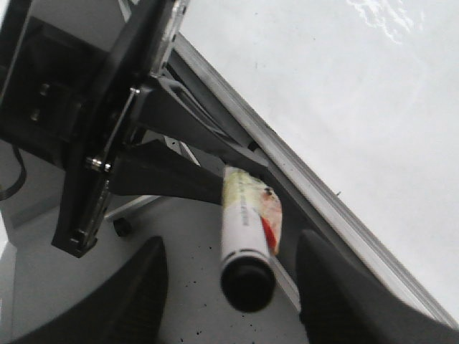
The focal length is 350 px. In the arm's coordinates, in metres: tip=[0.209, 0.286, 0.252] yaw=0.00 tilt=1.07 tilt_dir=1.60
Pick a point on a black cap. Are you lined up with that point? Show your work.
Black cap: pixel (247, 286)
Spot straight below the gripper: (234, 259)
Offset right in the image ~ 0.004 m
Offset up in the image ~ -0.016 m
Image right, in the arm's axes = (cos(yaw), sin(yaw)) = (cos(0.00), sin(0.00)) = (1.000, 0.000)
Image up, in the arm's axes = (-sin(yaw), cos(yaw)) = (0.000, 1.000)
Move = offset right * image right + offset up * image up = 0.004 * (1.000, 0.000) + (-0.016) * (0.000, 1.000) = (0.004, -0.016) m
Goal = tip + move = (0.209, 0.286) + (0.004, -0.016) = (0.213, 0.270) m
Distance to move = sqrt(0.004**2 + (-0.016)**2) = 0.016 m
Lined up (within 0.02 m)? 0.016 < 0.02, so yes
